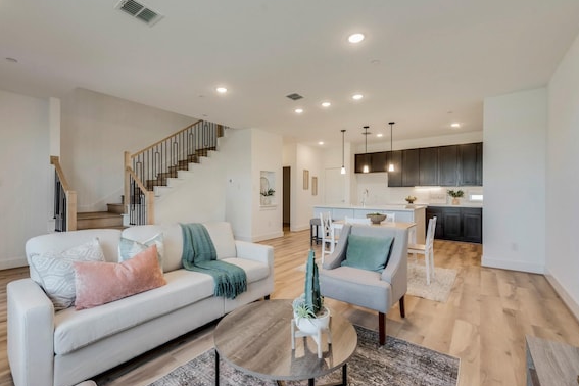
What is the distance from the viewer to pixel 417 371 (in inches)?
77.7

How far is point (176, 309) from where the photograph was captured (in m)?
2.12

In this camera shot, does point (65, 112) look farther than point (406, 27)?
Yes

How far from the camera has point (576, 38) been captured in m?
2.95

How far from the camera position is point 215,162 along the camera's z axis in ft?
23.9

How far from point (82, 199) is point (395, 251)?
642 cm

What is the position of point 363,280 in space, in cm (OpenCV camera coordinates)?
(65, 77, 248)

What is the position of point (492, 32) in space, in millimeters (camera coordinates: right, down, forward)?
(1977, -1571, 2795)

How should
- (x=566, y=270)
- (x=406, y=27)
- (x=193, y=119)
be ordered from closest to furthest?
1. (x=406, y=27)
2. (x=566, y=270)
3. (x=193, y=119)

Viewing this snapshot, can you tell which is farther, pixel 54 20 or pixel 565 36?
pixel 565 36

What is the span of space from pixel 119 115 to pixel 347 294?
6.80 m

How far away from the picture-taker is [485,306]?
10.3 ft

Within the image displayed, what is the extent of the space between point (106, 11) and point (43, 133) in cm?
360

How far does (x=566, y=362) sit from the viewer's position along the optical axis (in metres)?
1.19

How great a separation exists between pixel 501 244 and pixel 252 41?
4.86 metres

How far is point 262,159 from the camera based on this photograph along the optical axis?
703 centimetres

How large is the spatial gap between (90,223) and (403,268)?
198 inches

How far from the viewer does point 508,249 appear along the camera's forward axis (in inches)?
182

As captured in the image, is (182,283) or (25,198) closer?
(182,283)

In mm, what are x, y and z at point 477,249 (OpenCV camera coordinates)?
(4052, 1227, 6190)

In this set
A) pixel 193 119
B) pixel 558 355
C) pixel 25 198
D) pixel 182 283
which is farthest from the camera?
pixel 193 119

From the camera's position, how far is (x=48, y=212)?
180 inches

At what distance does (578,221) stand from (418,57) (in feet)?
7.67
